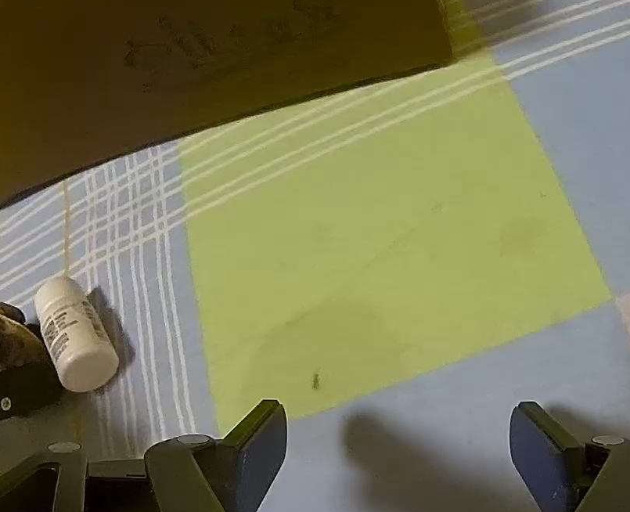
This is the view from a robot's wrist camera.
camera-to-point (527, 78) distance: 213 mm.
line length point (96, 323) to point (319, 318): 103 mm.
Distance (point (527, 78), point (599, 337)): 106 mm.
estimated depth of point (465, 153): 212 mm.
